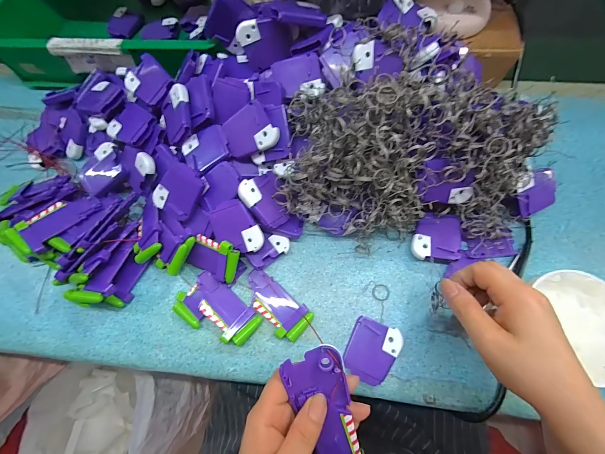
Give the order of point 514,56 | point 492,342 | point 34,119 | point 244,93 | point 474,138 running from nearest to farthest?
point 492,342
point 474,138
point 244,93
point 514,56
point 34,119

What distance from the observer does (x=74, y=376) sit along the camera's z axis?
63.9 centimetres

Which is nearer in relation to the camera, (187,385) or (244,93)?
(244,93)

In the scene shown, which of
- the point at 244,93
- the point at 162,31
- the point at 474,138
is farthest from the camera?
the point at 162,31

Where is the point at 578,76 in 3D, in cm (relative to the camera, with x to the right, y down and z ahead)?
(63.6, -34.8, 61.5)

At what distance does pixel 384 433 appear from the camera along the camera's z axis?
389 mm

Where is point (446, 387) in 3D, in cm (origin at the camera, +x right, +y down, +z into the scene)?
(15.0, 16.6, 27.7)

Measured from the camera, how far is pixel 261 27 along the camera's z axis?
31.1 centimetres

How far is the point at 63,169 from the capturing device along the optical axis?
37.1 cm

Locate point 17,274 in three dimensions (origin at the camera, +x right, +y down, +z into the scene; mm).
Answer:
(-357, 60, 334)

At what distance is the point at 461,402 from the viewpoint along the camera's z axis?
273 mm

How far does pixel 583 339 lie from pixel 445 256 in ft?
0.490

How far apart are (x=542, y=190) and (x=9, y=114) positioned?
747 millimetres

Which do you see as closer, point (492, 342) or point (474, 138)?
point (492, 342)

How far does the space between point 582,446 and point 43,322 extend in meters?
0.508

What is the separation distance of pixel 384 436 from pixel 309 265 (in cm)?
28.6

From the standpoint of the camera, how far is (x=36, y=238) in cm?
29.8

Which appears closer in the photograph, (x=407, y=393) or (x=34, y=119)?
(x=407, y=393)

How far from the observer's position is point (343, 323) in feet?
0.991

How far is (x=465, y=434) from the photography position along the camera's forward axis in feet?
1.177

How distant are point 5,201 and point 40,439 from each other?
602mm

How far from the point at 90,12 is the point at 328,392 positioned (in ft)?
2.441

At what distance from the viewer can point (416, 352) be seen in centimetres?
28.9
